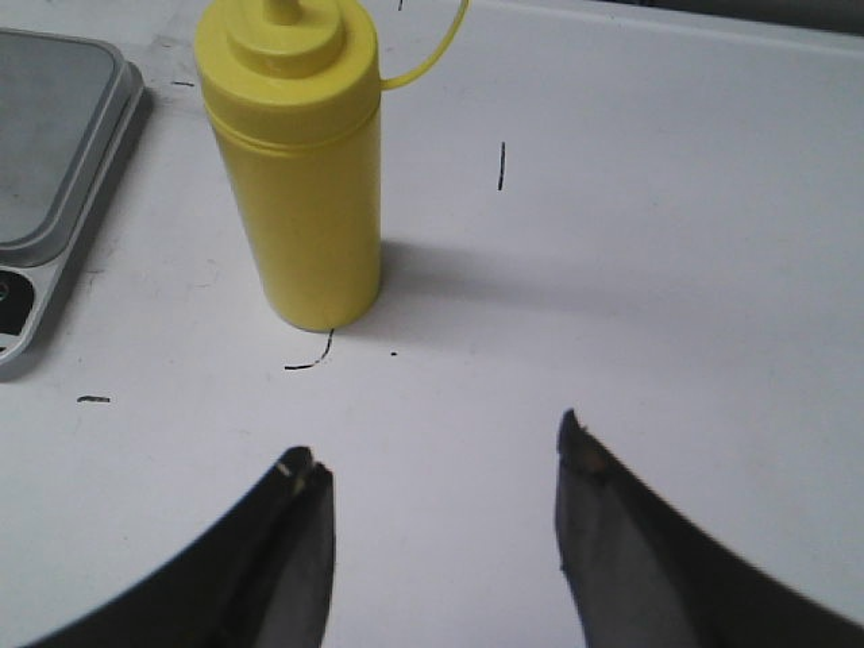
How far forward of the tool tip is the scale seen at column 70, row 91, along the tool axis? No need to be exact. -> Approx. 11 inches
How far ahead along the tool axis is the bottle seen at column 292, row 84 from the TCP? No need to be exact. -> Approx. 5 inches
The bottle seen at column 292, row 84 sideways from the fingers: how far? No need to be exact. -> Left 2 inches
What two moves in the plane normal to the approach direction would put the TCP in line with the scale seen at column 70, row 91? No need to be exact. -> Left 8 inches; up 2 inches
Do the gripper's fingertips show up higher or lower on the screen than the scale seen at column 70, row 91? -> Lower
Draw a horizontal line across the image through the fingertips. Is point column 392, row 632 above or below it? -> Below
